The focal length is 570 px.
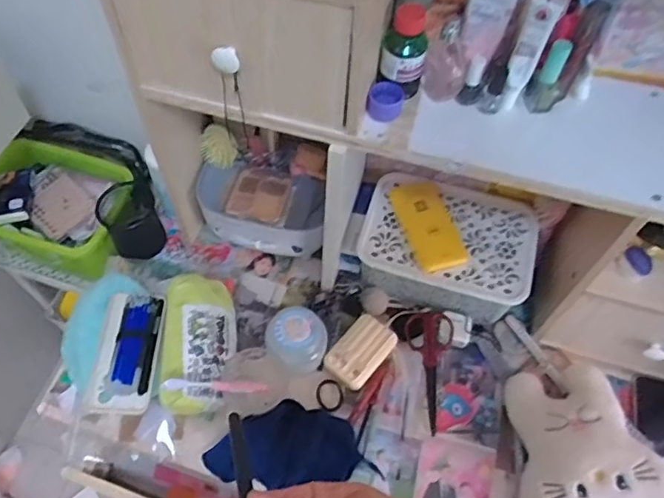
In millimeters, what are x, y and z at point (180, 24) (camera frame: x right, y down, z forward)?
(-142, -212, 516)

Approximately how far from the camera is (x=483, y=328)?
0.78 meters

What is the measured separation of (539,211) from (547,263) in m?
0.10

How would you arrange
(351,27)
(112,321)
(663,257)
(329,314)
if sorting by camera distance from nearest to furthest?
(351,27) → (663,257) → (112,321) → (329,314)

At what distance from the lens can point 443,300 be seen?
0.78 meters

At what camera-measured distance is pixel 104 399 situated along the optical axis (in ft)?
2.20

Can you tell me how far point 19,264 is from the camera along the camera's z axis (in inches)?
37.07

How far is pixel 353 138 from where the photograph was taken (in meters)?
0.56

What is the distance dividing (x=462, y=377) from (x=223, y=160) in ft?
1.42

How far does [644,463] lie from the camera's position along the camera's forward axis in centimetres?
64.3

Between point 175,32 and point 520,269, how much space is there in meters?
0.50

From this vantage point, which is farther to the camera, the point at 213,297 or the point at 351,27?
the point at 213,297

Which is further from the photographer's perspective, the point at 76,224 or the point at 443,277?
the point at 76,224

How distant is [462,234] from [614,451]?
29.9cm

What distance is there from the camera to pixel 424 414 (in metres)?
0.74

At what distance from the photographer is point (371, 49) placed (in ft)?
1.75

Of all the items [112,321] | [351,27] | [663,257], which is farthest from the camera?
[112,321]

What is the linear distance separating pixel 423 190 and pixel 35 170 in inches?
24.28

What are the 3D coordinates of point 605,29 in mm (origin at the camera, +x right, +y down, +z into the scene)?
(252, -204, 538)

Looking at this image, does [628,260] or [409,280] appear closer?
[628,260]

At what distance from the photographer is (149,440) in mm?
711

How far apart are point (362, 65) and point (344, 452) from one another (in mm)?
453

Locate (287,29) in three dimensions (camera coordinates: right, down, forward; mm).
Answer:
(-39, -192, 487)
